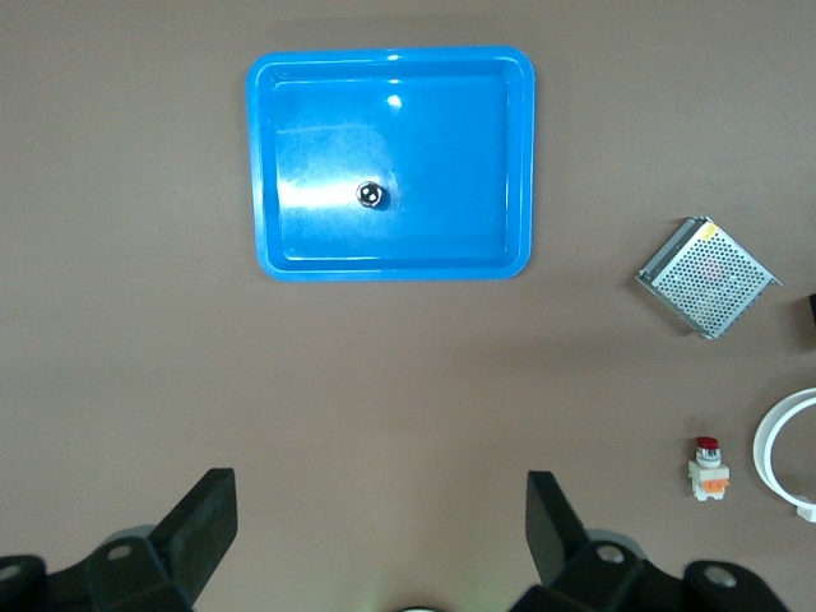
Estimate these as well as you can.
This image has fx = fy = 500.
<question>Ignore everything else; how wide is the blue tray? Use millimeters. Tell me briefly.</question>
<answer>334 mm, roughly.</answer>
<question>Could you estimate how far the blue tray is from the camera? Use millimeters. Answer in a sentence.</question>
<answer>I'd estimate 605 mm.</answer>
